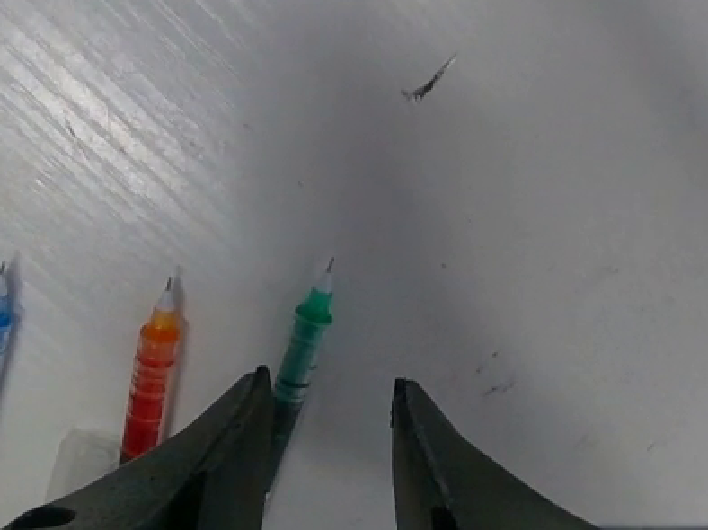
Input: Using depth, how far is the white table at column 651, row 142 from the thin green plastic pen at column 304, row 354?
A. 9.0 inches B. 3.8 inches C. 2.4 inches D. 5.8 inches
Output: B
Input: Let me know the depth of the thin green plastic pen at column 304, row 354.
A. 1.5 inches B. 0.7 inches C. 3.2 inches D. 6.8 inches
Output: D
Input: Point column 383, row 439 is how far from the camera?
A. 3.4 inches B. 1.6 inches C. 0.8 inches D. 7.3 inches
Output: D
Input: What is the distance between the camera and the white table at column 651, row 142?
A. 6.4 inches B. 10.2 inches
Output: A
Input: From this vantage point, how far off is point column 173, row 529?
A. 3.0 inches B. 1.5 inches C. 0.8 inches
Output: A
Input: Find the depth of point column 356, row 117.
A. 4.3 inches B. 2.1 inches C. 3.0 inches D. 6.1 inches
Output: D
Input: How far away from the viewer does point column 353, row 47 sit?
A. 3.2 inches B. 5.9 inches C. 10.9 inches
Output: B
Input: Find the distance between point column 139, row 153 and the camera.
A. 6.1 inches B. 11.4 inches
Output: A
